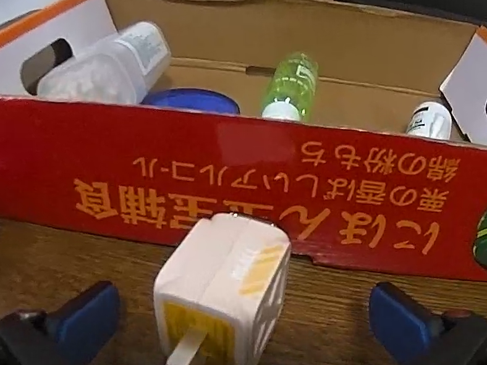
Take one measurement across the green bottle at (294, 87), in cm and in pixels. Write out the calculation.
Actual size ≈ 3.0 cm
Edge pixels: (270, 83), (314, 91)
Apparent size = √((314 - 270)² + (91 - 83)²) = 45 px
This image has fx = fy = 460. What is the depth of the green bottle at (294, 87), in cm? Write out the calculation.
Depth = focal length · actual size / apparent size = 460 · 3.0 / 45 = 30.7 cm
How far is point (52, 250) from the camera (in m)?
0.197
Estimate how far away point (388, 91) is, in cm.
37.5
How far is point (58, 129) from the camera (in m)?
0.171
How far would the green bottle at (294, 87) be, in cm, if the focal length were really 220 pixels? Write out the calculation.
Depth = focal length · actual size / apparent size = 220 · 3.0 / 45 = 14.7 cm
